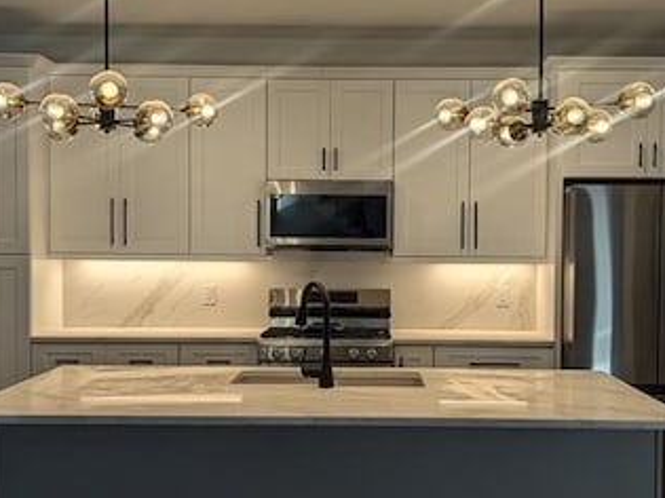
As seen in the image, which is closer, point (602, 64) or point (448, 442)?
point (448, 442)

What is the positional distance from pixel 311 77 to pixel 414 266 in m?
1.31

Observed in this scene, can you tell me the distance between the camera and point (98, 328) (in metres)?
5.46

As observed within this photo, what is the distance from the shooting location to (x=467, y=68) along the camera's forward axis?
5065 millimetres

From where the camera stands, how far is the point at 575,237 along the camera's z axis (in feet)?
15.0

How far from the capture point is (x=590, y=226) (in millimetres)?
4531

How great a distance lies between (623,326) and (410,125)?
5.34 ft

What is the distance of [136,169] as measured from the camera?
5.12m

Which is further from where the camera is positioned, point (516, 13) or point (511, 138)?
point (516, 13)

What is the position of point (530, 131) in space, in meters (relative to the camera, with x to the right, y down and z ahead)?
(0.71, -0.42, 3.18)

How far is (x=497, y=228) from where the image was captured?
5.05 meters

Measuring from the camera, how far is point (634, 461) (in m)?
2.84

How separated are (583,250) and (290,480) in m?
2.31

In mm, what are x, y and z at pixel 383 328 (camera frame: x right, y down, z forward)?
(296, 461, 5165)

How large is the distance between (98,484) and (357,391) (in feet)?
2.95

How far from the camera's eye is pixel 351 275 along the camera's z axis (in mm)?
5424

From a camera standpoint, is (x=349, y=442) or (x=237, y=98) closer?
(x=349, y=442)

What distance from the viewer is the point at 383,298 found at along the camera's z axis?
17.7 ft

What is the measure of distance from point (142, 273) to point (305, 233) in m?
1.14

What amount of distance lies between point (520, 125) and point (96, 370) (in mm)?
1875

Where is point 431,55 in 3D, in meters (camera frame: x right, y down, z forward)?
(0.60, -1.17, 5.37)
